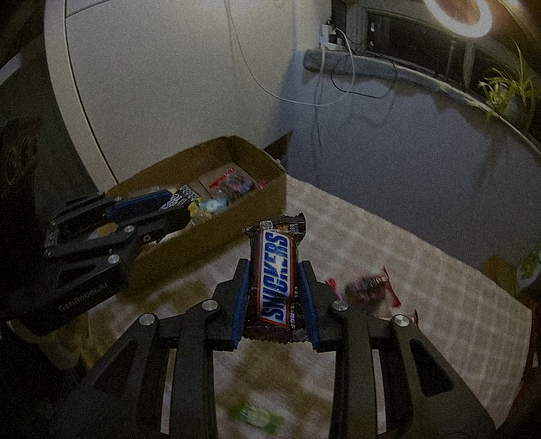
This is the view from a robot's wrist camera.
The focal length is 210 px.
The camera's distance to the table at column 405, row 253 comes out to 9.5 inches.
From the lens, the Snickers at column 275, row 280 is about 4.2 inches away.
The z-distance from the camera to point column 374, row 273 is 9.0 inches.
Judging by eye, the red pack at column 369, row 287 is 7.3 inches from the camera.
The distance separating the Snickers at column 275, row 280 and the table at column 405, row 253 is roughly 9.0 inches.
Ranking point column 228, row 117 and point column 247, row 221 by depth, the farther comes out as point column 228, row 117.
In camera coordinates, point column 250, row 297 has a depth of 4.0 inches.
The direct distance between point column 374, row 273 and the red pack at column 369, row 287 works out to 2.0 inches.
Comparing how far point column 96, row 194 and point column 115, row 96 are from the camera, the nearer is point column 96, row 194.
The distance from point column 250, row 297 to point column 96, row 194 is 6.1 inches.
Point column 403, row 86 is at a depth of 16.5 inches.
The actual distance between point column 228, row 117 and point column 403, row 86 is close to 19.7 inches.
